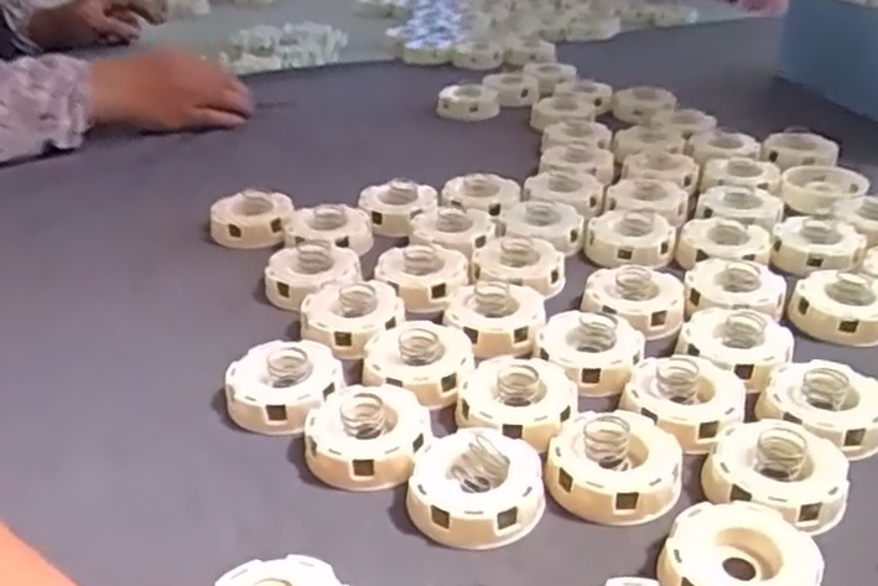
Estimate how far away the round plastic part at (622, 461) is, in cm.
41.3
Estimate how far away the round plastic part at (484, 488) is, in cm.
40.2
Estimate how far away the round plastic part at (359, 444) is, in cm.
43.7
